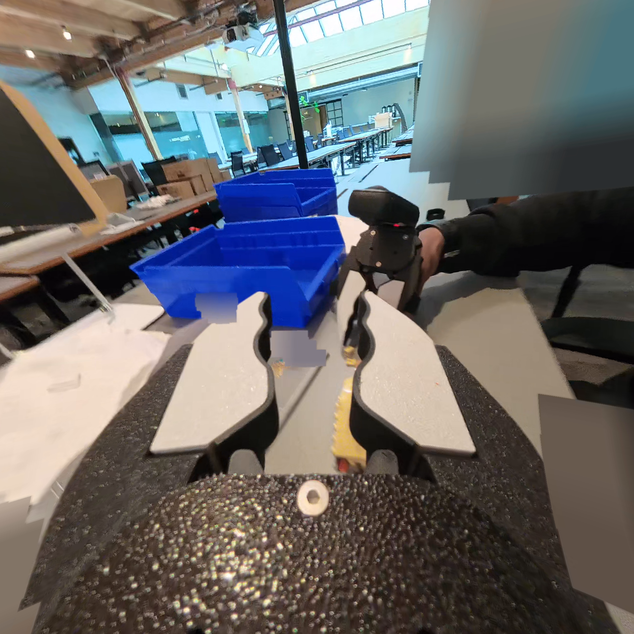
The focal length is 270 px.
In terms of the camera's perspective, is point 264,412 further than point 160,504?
Yes

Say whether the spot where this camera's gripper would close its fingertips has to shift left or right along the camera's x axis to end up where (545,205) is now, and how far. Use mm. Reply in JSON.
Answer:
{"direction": "right", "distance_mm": 302}

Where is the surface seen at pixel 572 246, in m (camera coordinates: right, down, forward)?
(0.342, -0.095, 0.357)

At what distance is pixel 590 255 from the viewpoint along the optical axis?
360 millimetres

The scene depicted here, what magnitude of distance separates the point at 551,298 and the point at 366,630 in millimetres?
2039

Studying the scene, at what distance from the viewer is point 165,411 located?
0.225 ft

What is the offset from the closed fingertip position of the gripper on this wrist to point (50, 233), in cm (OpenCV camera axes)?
(-41.5, -11.9, 27.1)

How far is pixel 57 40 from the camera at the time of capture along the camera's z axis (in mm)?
4494

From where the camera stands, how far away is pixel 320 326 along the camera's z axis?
1.266ft

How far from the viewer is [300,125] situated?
136.2 cm

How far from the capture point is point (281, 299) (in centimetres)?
35.9

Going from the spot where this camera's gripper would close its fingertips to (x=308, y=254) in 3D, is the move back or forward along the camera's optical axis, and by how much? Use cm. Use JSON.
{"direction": "forward", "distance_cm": 38.4}

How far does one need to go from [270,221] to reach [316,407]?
1.247 feet

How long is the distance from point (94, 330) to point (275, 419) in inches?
21.11

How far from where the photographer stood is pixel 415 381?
7.8cm

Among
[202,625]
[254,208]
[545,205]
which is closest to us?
[202,625]

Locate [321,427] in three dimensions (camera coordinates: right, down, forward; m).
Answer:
(0.004, 0.105, 0.254)

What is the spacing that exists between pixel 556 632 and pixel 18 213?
62.9 centimetres

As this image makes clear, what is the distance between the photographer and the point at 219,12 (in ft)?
14.513

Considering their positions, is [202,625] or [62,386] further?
[62,386]

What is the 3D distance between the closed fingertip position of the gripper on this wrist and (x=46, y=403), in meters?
0.346

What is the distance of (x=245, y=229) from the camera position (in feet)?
1.783

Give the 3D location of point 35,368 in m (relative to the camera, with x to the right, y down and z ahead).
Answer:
(-0.343, 0.062, 0.323)

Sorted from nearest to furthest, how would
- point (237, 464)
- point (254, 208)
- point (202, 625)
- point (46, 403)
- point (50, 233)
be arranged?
point (202, 625)
point (237, 464)
point (46, 403)
point (50, 233)
point (254, 208)

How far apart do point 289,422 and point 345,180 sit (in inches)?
80.44

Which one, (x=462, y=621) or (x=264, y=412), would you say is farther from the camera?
(x=264, y=412)

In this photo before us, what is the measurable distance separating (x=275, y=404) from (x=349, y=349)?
0.256 metres
